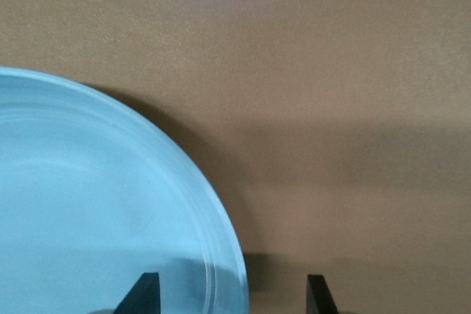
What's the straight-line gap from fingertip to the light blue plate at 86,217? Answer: 79 millimeters
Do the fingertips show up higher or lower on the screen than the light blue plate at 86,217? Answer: lower
